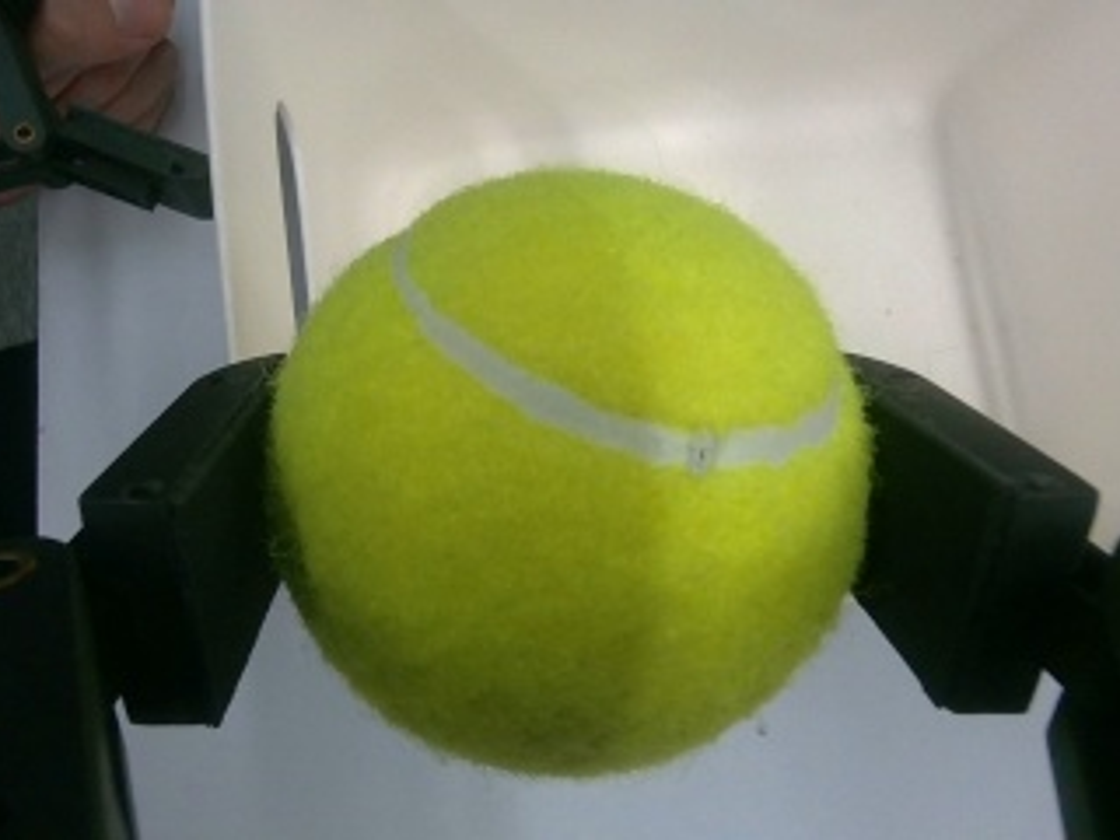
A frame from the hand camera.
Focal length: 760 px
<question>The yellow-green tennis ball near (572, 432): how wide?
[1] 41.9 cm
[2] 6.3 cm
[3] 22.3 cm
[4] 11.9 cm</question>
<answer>[2] 6.3 cm</answer>
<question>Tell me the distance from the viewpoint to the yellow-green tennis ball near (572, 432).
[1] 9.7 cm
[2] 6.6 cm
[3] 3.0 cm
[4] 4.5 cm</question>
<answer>[2] 6.6 cm</answer>
